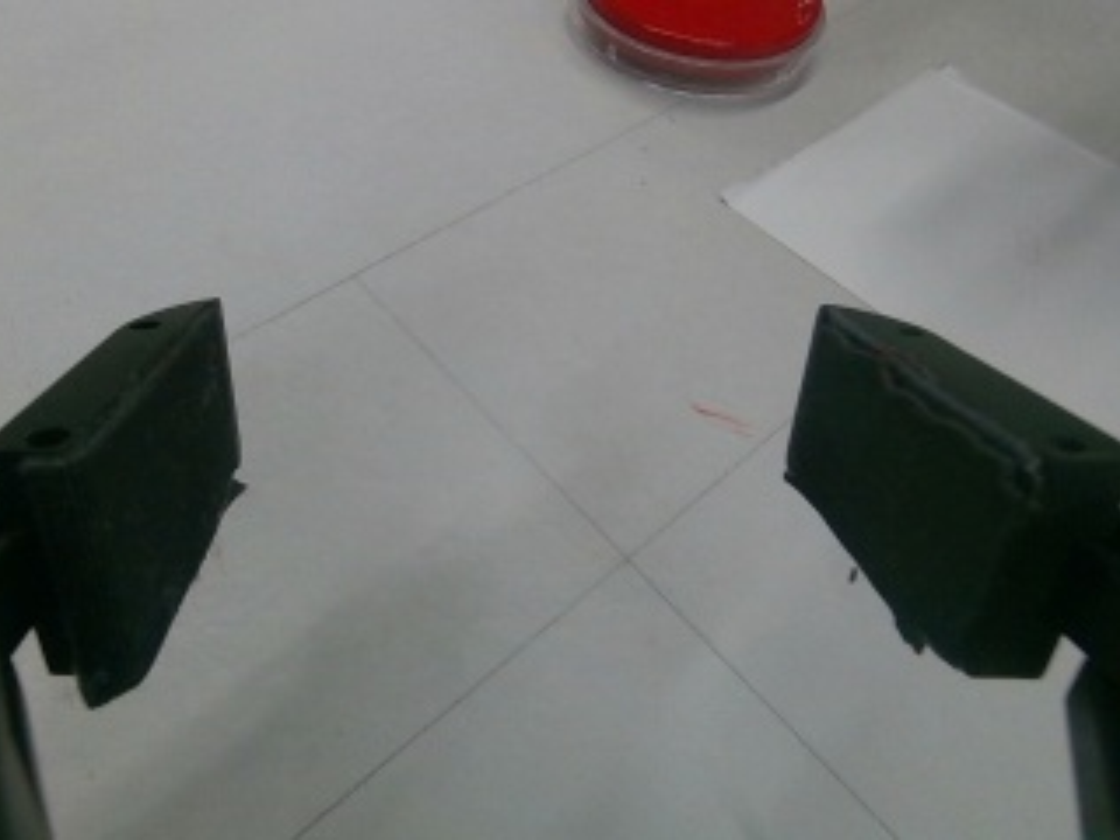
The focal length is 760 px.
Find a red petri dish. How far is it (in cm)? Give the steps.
Location: (715, 47)
Edges: (589, 47), (810, 47)
Span in pixels = 810 − 589 = 221 px
True span ≈ 6.6 cm
Distance from the camera = focal length × true span ÷ span in pixels = 760 × 6.6 ÷ 221 = 22.7 cm
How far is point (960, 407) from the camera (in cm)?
6.4
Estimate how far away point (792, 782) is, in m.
0.12
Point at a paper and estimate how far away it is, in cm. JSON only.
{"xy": [978, 225], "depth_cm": 20.4}
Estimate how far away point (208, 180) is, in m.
0.20
